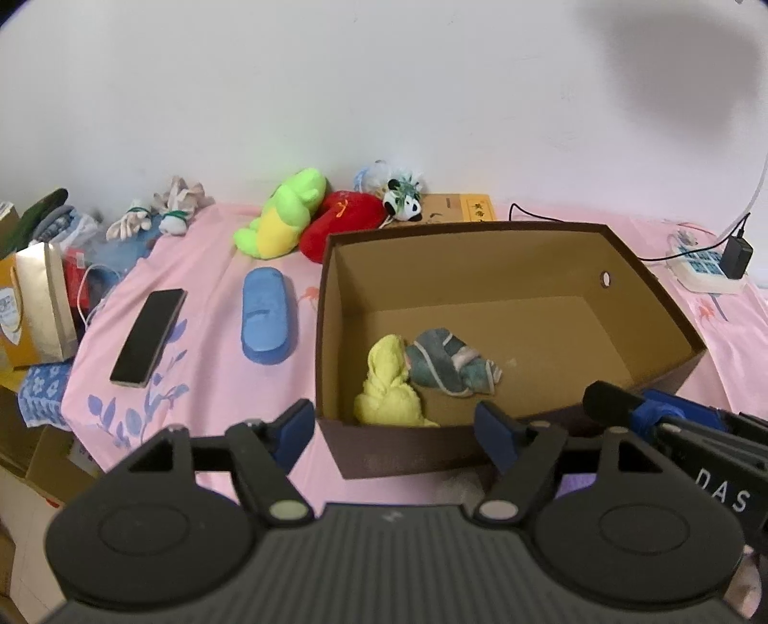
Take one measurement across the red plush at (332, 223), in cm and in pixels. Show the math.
Actual span ≈ 13.7 cm
Edges: (298, 246), (376, 196)
Apparent span = sqrt((376 - 298)^2 + (246 - 196)^2) = 93 px
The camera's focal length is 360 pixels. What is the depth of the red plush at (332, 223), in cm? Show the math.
Distance = focal length * actual span / apparent span = 360 * 13.7 / 93 = 53.0 cm
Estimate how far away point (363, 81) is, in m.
0.47
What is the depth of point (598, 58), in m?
0.38
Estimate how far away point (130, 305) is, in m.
0.43
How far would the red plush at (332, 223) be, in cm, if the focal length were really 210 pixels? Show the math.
Distance = focal length * actual span / apparent span = 210 * 13.7 / 93 = 30.9 cm
